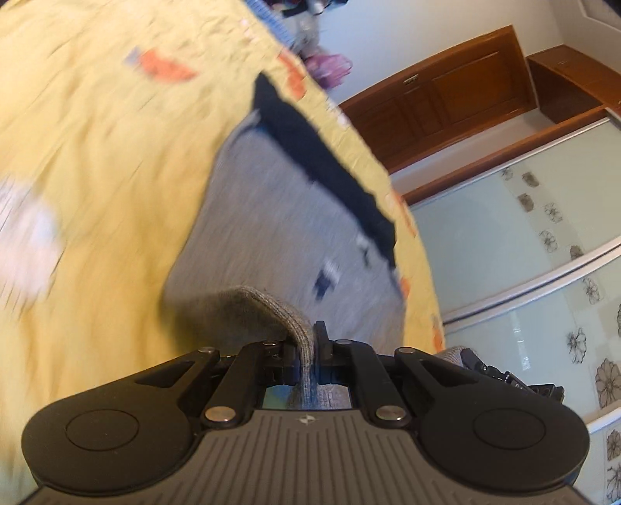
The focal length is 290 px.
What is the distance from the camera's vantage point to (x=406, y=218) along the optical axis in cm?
92.9

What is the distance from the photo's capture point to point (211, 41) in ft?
1.024

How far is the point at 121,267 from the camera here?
144 millimetres

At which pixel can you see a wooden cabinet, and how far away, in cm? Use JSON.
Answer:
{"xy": [446, 97], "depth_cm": 205.8}

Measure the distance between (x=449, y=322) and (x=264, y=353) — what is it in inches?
49.88

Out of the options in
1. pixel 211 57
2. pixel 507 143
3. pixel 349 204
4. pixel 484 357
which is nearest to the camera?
pixel 211 57

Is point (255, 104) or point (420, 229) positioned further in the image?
point (420, 229)

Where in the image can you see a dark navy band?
[326,163]

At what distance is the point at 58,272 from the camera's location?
0.361 ft

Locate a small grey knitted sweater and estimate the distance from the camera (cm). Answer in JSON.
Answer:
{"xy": [287, 225], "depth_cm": 30.9}

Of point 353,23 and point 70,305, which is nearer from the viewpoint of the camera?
point 70,305

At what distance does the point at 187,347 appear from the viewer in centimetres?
16.3

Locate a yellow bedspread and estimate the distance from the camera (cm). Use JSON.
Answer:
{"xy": [97, 155], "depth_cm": 14.5}

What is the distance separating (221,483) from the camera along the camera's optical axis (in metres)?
0.039

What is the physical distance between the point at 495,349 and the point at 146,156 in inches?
50.13

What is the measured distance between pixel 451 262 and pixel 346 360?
1.389m

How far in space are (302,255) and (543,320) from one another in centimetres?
115.6

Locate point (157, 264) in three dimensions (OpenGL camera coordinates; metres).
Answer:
(-0.094, -0.003, -0.168)

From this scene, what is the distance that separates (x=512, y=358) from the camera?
91.3cm

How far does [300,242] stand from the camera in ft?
1.042

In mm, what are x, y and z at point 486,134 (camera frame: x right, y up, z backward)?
(1721, 1201, -2220)
